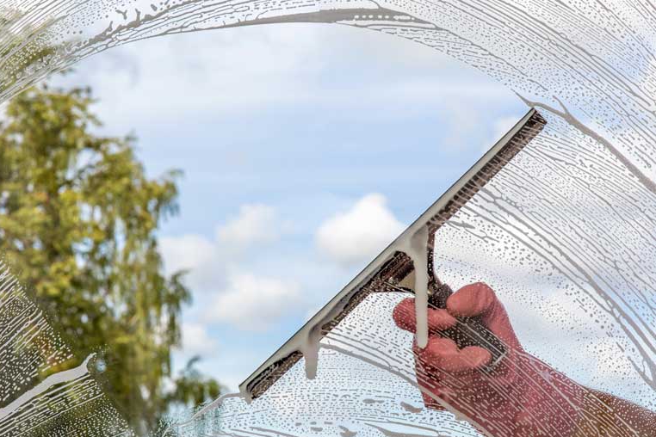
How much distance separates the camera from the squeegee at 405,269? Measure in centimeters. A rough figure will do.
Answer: The range from the camera to the squeegee at 405,269 is 82 cm.
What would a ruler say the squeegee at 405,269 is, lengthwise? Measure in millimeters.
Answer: The longest side of the squeegee at 405,269 is approximately 320 mm.
